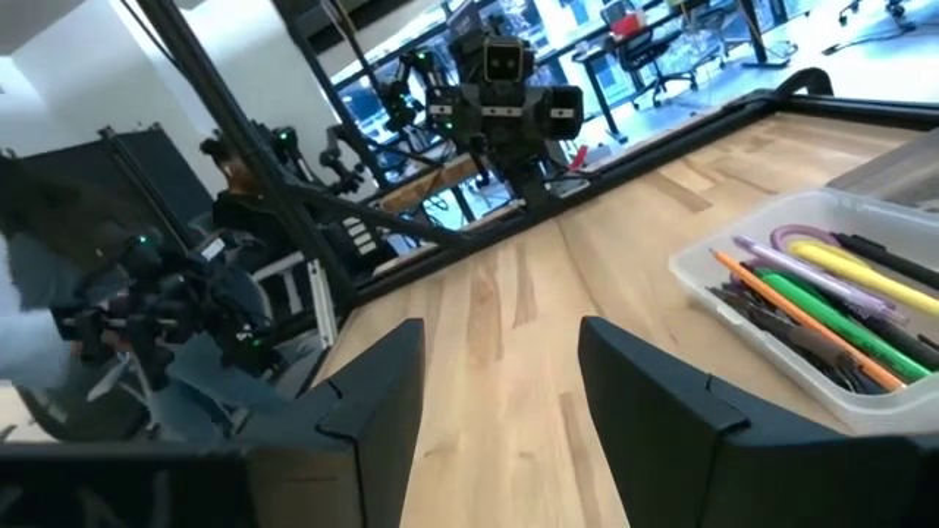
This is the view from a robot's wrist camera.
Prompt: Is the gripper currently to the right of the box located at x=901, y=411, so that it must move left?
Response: Nope.

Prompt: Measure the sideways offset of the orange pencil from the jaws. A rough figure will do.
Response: 0.20 meters to the right.

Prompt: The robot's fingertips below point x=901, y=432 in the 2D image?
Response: Nope.

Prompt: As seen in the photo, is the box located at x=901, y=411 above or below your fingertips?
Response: Below.

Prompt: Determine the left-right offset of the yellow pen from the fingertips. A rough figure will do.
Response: 0.24 meters to the right.

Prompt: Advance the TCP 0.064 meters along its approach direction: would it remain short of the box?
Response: Yep.

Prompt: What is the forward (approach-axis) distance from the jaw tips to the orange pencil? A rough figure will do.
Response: 0.12 meters.

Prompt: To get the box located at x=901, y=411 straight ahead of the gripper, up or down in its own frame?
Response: Down.

